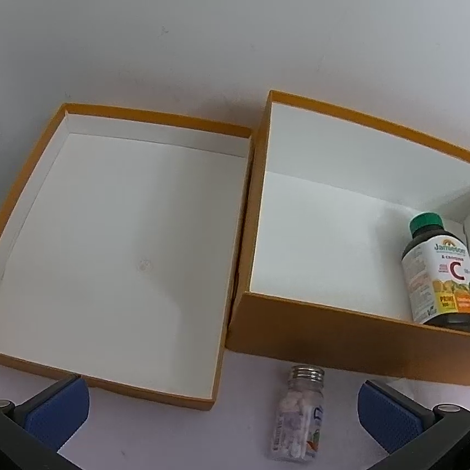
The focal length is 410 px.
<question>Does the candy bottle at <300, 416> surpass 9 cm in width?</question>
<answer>no</answer>
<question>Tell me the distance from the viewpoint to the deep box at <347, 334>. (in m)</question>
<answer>around 0.306 m</answer>
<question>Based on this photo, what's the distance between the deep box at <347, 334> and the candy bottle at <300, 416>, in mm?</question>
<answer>around 80 mm</answer>
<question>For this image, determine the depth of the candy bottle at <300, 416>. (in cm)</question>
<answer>around 32.4 cm</answer>
